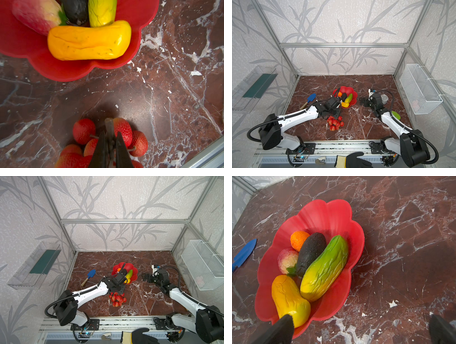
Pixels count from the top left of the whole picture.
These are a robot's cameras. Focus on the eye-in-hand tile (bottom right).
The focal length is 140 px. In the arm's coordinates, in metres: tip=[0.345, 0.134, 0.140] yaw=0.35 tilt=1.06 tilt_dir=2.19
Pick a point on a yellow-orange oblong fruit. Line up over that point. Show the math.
Yellow-orange oblong fruit: pixel (289, 301)
Going straight down, the gripper lands at: (398, 324)
Error right in the image ≈ -0.152 m
Error up in the image ≈ 0.032 m
Image right, in the arm's axes = (cos(yaw), sin(yaw)) = (cos(0.35), sin(0.35)) = (0.939, 0.343)
Image up, in the arm's axes = (-sin(yaw), cos(yaw)) = (-0.343, 0.939)
Move = error right * image right + error up * image up = -0.152 * (0.939, 0.343) + 0.032 * (-0.343, 0.939) = (-0.154, -0.022) m
New position = tip + move = (0.345, 0.134) + (-0.154, -0.022) = (0.191, 0.112) m
Length of the move = sqrt((-0.154)^2 + (-0.022)^2) = 0.156 m
Lined up already (within 0.02 m)? 0.156 >= 0.02, so no
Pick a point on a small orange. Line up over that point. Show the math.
Small orange: pixel (298, 239)
Going straight down, the gripper lands at: (398, 324)
Error right in the image ≈ -0.184 m
Error up in the image ≈ 0.157 m
Image right, in the arm's axes = (cos(yaw), sin(yaw)) = (cos(0.35), sin(0.35)) = (0.939, 0.343)
Image up, in the arm's axes = (-sin(yaw), cos(yaw)) = (-0.343, 0.939)
Move = error right * image right + error up * image up = -0.184 * (0.939, 0.343) + 0.157 * (-0.343, 0.939) = (-0.227, 0.084) m
New position = tip + move = (0.345, 0.134) + (-0.227, 0.084) = (0.118, 0.218) m
Length of the move = sqrt((-0.227)^2 + 0.084^2) = 0.242 m
Lined up already (within 0.02 m)? 0.242 >= 0.02, so no
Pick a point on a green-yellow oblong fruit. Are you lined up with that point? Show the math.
Green-yellow oblong fruit: pixel (325, 267)
Going straight down, the gripper lands at: (398, 324)
Error right in the image ≈ -0.103 m
Error up in the image ≈ 0.082 m
Image right, in the arm's axes = (cos(yaw), sin(yaw)) = (cos(0.35), sin(0.35)) = (0.939, 0.343)
Image up, in the arm's axes = (-sin(yaw), cos(yaw)) = (-0.343, 0.939)
Move = error right * image right + error up * image up = -0.103 * (0.939, 0.343) + 0.082 * (-0.343, 0.939) = (-0.125, 0.042) m
New position = tip + move = (0.345, 0.134) + (-0.125, 0.042) = (0.220, 0.176) m
Length of the move = sqrt((-0.125)^2 + 0.042^2) = 0.132 m
Lined up (within 0.02 m)? 0.132 >= 0.02, so no
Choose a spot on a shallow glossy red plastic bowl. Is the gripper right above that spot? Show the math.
Shallow glossy red plastic bowl: pixel (325, 211)
Going straight down, the gripper lands at: (398, 324)
Error right in the image ≈ -0.123 m
Error up in the image ≈ 0.211 m
Image right, in the arm's axes = (cos(yaw), sin(yaw)) = (cos(0.35), sin(0.35)) = (0.939, 0.343)
Image up, in the arm's axes = (-sin(yaw), cos(yaw)) = (-0.343, 0.939)
Move = error right * image right + error up * image up = -0.123 * (0.939, 0.343) + 0.211 * (-0.343, 0.939) = (-0.188, 0.156) m
New position = tip + move = (0.345, 0.134) + (-0.188, 0.156) = (0.157, 0.290) m
Length of the move = sqrt((-0.188)^2 + 0.156^2) = 0.244 m
Lined up (within 0.02 m)? 0.244 >= 0.02, so no
